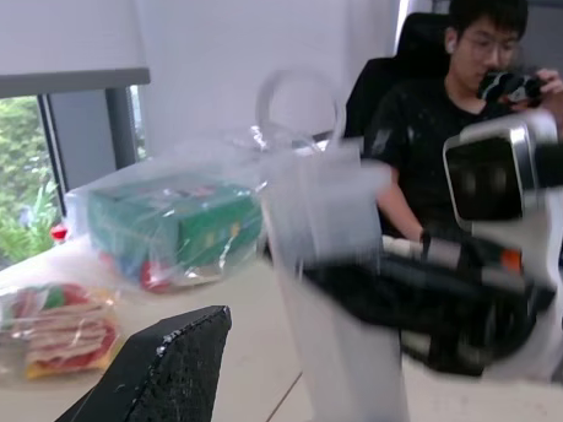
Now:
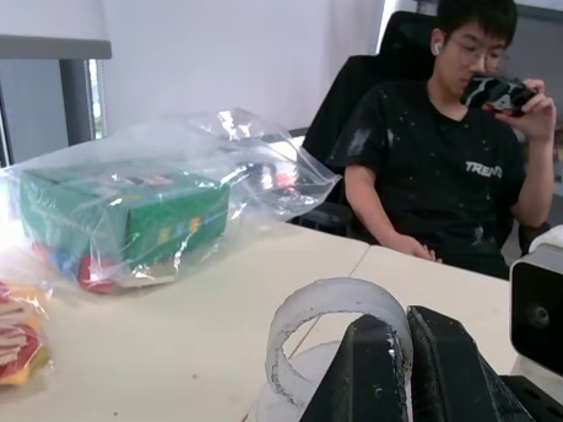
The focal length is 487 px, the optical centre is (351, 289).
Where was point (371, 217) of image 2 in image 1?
[395, 212]
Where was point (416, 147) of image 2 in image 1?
[436, 143]
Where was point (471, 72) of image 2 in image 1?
[485, 67]
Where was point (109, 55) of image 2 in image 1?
[148, 81]
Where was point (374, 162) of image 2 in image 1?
[397, 160]
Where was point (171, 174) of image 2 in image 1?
[212, 186]
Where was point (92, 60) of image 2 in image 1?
[133, 86]
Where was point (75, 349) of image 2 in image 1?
hidden
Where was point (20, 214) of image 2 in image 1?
[88, 228]
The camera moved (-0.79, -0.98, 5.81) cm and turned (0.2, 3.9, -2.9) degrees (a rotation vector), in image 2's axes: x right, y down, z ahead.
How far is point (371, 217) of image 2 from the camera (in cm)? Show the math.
Same point in image 1: (395, 212)
Lens distortion: small
Without the rotation = (395, 212) rotated by (-0.2, -3.9, 2.9) degrees = (366, 216)
Parallax in x = 366 - 371 = -5 px, too small to triangulate
Depth by eye ≈ 114.6 cm
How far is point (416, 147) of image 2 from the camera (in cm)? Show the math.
Same point in image 1: (436, 143)
Lens distortion: small
Without the rotation = (436, 143) rotated by (-0.2, -3.9, 2.9) degrees = (409, 150)
Parallax in x = 409 - 416 = -7 px, too small to triangulate
Depth by eye ≈ 116.8 cm
